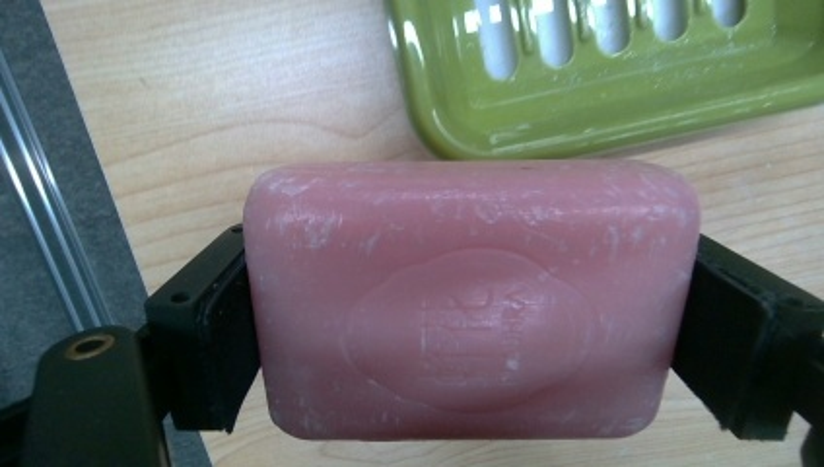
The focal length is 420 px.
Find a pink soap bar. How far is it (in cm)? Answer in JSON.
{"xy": [471, 287], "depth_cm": 7.1}
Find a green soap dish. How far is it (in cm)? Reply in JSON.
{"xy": [545, 78], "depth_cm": 13.2}
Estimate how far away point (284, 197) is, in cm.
6.9
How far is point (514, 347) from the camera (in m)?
0.075
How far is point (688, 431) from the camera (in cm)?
16.8
